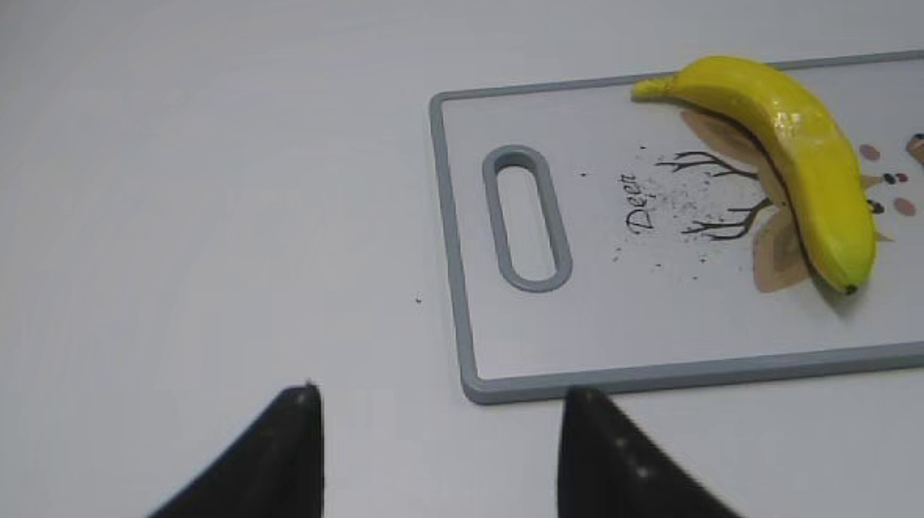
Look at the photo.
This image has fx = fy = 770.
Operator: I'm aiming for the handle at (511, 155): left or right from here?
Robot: Right
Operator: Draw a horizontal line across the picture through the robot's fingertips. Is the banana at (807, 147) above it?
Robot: Yes
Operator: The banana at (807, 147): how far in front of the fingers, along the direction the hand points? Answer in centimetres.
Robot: Roughly 31.7 centimetres
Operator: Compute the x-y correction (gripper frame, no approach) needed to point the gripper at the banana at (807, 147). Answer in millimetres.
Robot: Right by 204 millimetres; down by 28 millimetres
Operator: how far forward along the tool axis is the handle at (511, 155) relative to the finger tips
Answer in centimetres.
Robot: Roughly 36.1 centimetres
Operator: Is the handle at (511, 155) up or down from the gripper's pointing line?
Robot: Down
